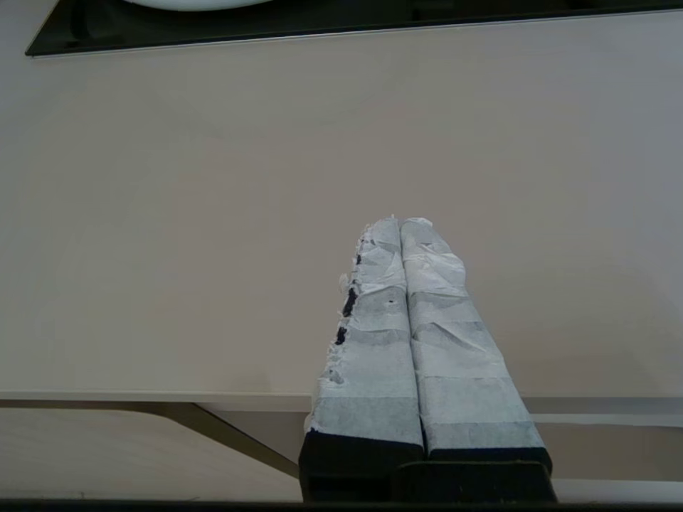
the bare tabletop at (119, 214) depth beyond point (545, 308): 7.2 cm
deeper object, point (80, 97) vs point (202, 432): point (80, 97)
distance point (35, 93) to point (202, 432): 30.8 cm
